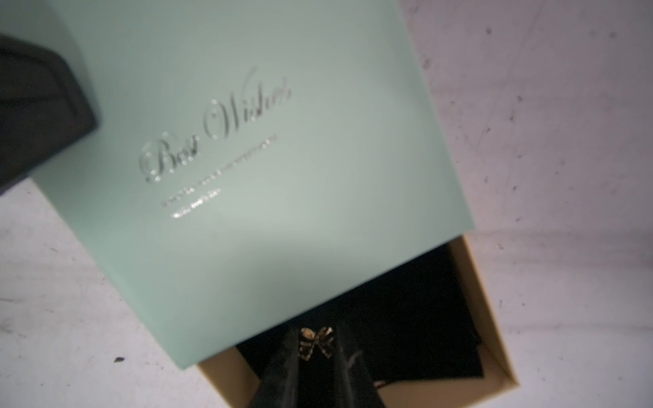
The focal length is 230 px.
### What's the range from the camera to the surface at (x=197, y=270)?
6.4cm

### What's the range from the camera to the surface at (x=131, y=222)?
6.2cm

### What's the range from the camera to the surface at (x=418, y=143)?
5.9cm

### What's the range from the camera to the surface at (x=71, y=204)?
6.0cm

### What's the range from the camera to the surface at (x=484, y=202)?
9.2cm

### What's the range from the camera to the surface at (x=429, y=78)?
8.3cm

